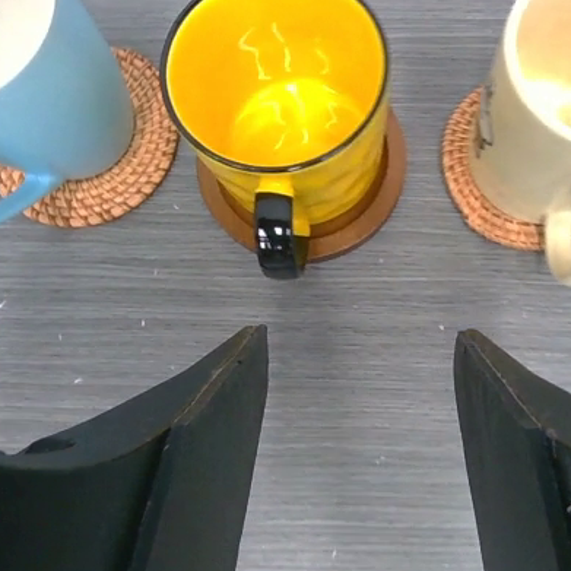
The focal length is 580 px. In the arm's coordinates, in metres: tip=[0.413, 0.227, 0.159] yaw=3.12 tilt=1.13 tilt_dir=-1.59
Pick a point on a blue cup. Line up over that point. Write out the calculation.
Blue cup: at (13, 69)
Where the gripper would land: (369, 381)
Error right in the image: about -0.123 m
Error up in the image: about 0.100 m
Image right, in the arm's axes = (cos(yaw), sin(yaw)) = (cos(3.12), sin(3.12)) = (-1.000, 0.022)
Image up, in the arm's axes = (-sin(yaw), cos(yaw)) = (-0.022, -1.000)
Move = error right * image right + error up * image up = -0.123 * (-1.000, 0.022) + 0.100 * (-0.022, -1.000) = (0.121, -0.103) m
Target = tip + move = (0.413, 0.227) + (0.121, -0.103) = (0.534, 0.124) m
Distance to move = sqrt(0.121^2 + (-0.103)^2) = 0.159 m
Already lined up (within 0.02 m)? 0.159 >= 0.02, so no
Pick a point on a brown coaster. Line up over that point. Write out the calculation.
Brown coaster: at (94, 200)
Where the gripper would land: (369, 381)
Error right in the image: about -0.144 m
Error up in the image: about 0.093 m
Image right, in the arm's axes = (cos(yaw), sin(yaw)) = (cos(3.12), sin(3.12)) = (-1.000, 0.022)
Image up, in the arm's axes = (-sin(yaw), cos(yaw)) = (-0.022, -1.000)
Move = error right * image right + error up * image up = -0.144 * (-1.000, 0.022) + 0.093 * (-0.022, -1.000) = (0.142, -0.096) m
Target = tip + move = (0.413, 0.227) + (0.142, -0.096) = (0.555, 0.131) m
Distance to move = sqrt(0.142^2 + (-0.096)^2) = 0.171 m
Already lined up (within 0.02 m)? 0.171 >= 0.02, so no
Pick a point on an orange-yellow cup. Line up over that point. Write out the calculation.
Orange-yellow cup: at (276, 54)
Where the gripper would land: (369, 381)
Error right in the image: about -0.040 m
Error up in the image: about 0.142 m
Image right, in the arm's axes = (cos(yaw), sin(yaw)) = (cos(3.12), sin(3.12)) = (-1.000, 0.022)
Image up, in the arm's axes = (-sin(yaw), cos(yaw)) = (-0.022, -1.000)
Move = error right * image right + error up * image up = -0.040 * (-1.000, 0.022) + 0.142 * (-0.022, -1.000) = (0.037, -0.143) m
Target = tip + move = (0.413, 0.227) + (0.037, -0.143) = (0.450, 0.084) m
Distance to move = sqrt(0.037^2 + (-0.143)^2) = 0.148 m
Already lined up (within 0.02 m)? 0.148 >= 0.02, so no
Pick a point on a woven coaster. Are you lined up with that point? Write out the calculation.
Woven coaster: at (513, 232)
Where the gripper would land: (369, 381)
Error right in the image: about 0.075 m
Error up in the image: about 0.075 m
Image right, in the arm's axes = (cos(yaw), sin(yaw)) = (cos(3.12), sin(3.12)) = (-1.000, 0.022)
Image up, in the arm's axes = (-sin(yaw), cos(yaw)) = (-0.022, -1.000)
Move = error right * image right + error up * image up = 0.075 * (-1.000, 0.022) + 0.075 * (-0.022, -1.000) = (-0.077, -0.073) m
Target = tip + move = (0.413, 0.227) + (-0.077, -0.073) = (0.336, 0.154) m
Distance to move = sqrt((-0.077)^2 + (-0.073)^2) = 0.106 m
Lined up (within 0.02 m)? 0.106 >= 0.02, so no
